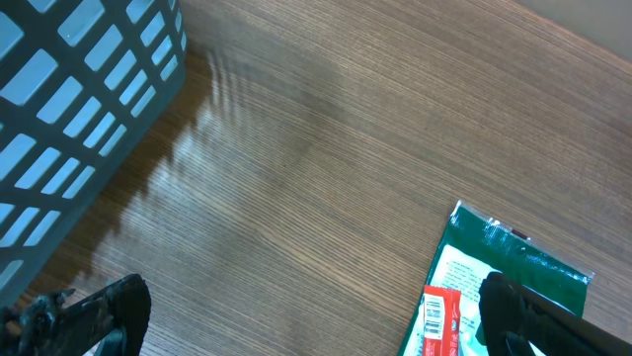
remaining fingertip advance to the green package = 16.4 cm
gripper lateral delta to the green package = 15.1 cm to the right
